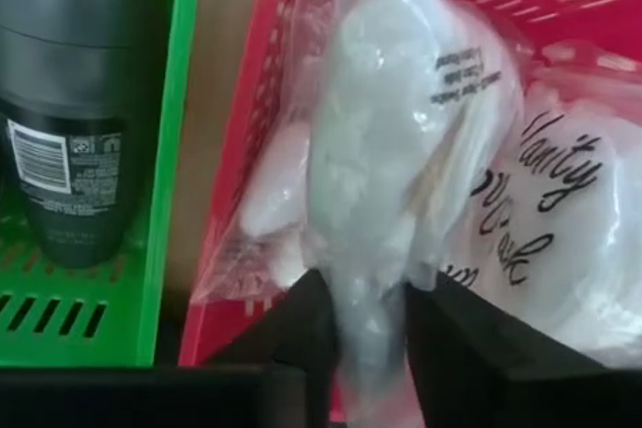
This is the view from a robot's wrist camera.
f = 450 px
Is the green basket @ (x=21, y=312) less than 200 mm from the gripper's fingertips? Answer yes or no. yes
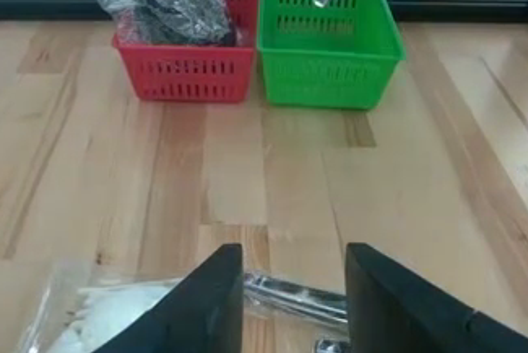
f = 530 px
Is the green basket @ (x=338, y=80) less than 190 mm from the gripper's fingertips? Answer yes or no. no
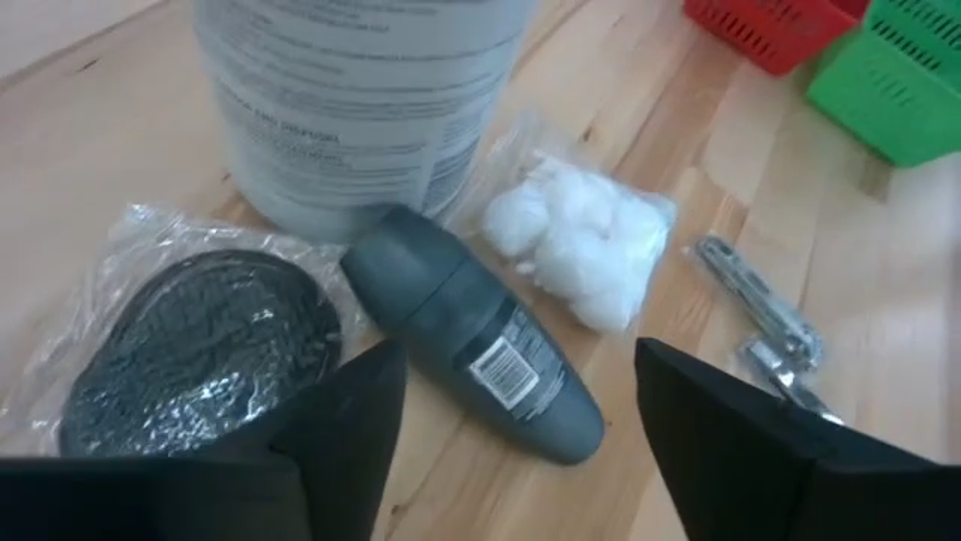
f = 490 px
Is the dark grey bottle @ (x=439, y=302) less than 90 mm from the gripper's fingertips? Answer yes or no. yes
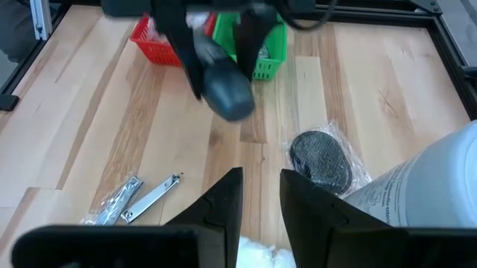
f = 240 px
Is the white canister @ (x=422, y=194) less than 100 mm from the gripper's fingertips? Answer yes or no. yes
